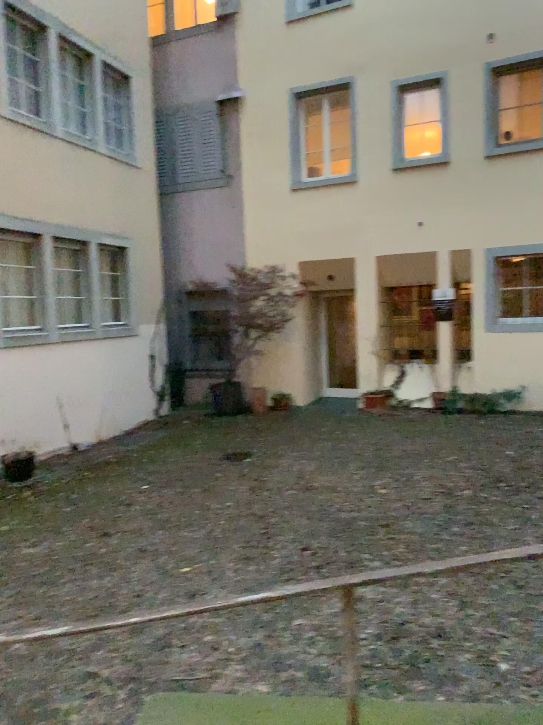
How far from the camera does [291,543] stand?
14.8 ft

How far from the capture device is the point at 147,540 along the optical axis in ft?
15.4

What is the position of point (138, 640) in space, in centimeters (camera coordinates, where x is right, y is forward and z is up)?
(-72, 329, -157)

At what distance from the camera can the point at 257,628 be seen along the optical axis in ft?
10.9

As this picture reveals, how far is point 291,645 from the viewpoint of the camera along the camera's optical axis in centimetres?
307

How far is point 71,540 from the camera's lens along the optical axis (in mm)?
4703

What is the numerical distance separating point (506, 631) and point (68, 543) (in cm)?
319

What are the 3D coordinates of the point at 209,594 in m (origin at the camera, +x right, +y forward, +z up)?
(-0.38, 3.75, -1.50)

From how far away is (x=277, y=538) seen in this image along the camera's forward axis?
4641 mm

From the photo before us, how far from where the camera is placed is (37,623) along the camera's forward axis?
3477 millimetres

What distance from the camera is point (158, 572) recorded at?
4133 millimetres

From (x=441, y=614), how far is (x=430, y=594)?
9.5 inches

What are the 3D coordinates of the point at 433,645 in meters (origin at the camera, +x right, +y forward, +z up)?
(0.80, 2.95, -1.43)

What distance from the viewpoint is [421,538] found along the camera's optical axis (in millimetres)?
4430
